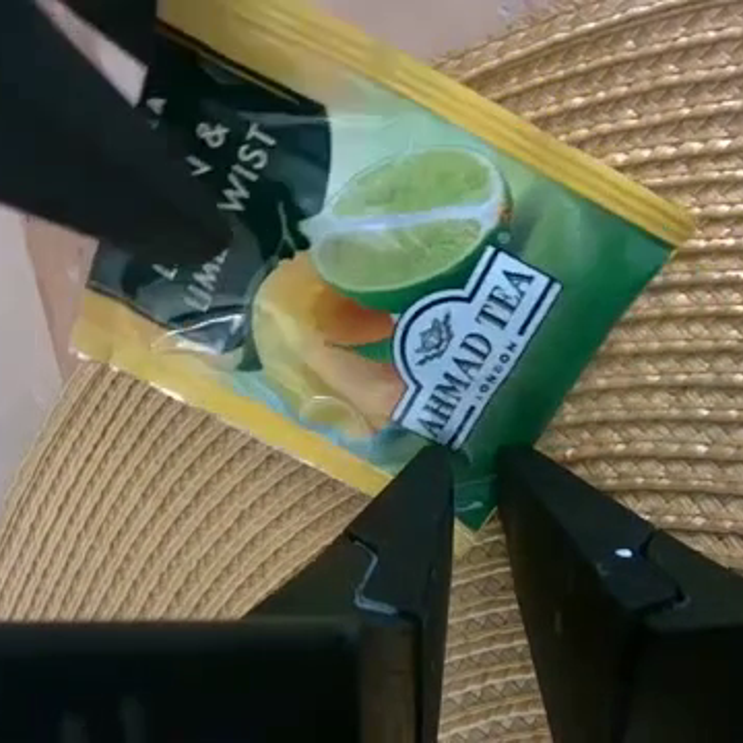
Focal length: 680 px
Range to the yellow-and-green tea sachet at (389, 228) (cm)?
8.8
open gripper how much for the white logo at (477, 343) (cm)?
1.7
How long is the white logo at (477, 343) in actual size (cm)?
2.9
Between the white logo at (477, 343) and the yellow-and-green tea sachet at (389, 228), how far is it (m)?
0.020
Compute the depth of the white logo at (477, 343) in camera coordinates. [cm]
9.2
